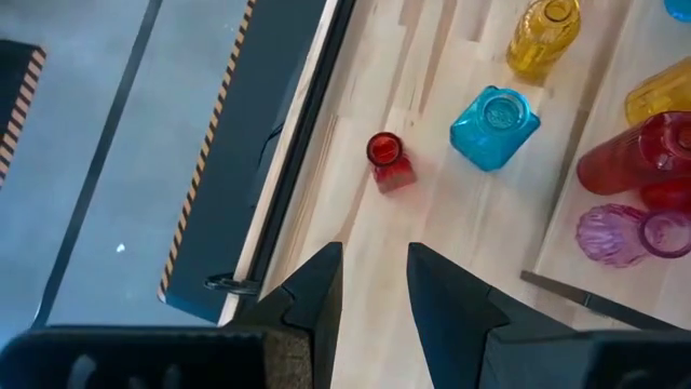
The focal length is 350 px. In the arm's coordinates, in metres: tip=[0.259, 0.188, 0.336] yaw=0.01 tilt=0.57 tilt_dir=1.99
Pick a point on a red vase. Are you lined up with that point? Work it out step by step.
Red vase: at (641, 158)
Going straight down, the gripper lands at: (426, 258)
Error right in the picture ≈ 0.172 m
Error up in the picture ≈ 0.074 m
Picture right, in the arm's axes = (cos(yaw), sin(yaw)) = (cos(0.01), sin(0.01)) = (1.000, 0.010)
Picture up, in the arm's axes = (-sin(yaw), cos(yaw)) = (-0.010, 1.000)
Move = error right * picture right + error up * picture up = 0.172 * (1.000, 0.010) + 0.074 * (-0.010, 1.000) = (0.171, 0.076) m
Target = tip + move = (0.259, 0.188) + (0.171, 0.076) = (0.430, 0.264) m
Length of the move = sqrt(0.171^2 + 0.076^2) = 0.187 m
Lined up (within 0.02 m)? 0.187 >= 0.02, so no
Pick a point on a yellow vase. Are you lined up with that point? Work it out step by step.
Yellow vase: at (547, 27)
Going straight down, the gripper lands at: (426, 258)
Error right in the picture ≈ 0.136 m
Error up in the picture ≈ 0.232 m
Picture right, in the arm's axes = (cos(yaw), sin(yaw)) = (cos(0.01), sin(0.01)) = (1.000, 0.010)
Picture up, in the arm's axes = (-sin(yaw), cos(yaw)) = (-0.010, 1.000)
Move = error right * picture right + error up * picture up = 0.136 * (1.000, 0.010) + 0.232 * (-0.010, 1.000) = (0.134, 0.233) m
Target = tip + move = (0.259, 0.188) + (0.134, 0.233) = (0.393, 0.421) m
Length of the move = sqrt(0.134^2 + 0.233^2) = 0.269 m
Lined up (within 0.02 m)? 0.269 >= 0.02, so no
